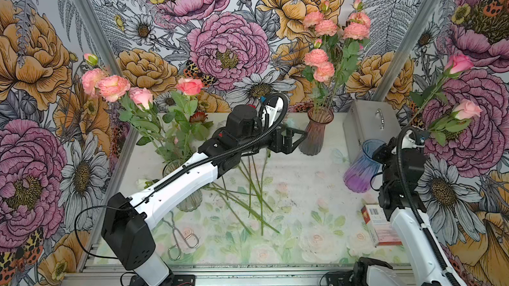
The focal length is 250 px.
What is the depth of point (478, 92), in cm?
70.0
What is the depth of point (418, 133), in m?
0.633
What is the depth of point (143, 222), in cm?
42.3
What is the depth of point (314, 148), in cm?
105.2
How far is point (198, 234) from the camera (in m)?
0.858
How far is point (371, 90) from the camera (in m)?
1.185
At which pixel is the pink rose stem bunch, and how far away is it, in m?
(135, 104), 0.666 m
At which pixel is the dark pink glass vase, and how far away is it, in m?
(318, 116), 0.982 m
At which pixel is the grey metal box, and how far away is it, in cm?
(361, 122), 99.5 cm
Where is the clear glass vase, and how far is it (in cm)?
(192, 203), 90.2 cm
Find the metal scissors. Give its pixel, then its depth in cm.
(174, 253), 82.5 cm
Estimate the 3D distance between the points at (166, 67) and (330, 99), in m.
0.787
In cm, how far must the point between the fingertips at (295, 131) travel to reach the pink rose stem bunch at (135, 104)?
45.0
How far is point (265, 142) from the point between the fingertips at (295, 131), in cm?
12.3
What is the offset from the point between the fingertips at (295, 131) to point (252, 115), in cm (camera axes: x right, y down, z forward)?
-13.1, -3.4, -14.7
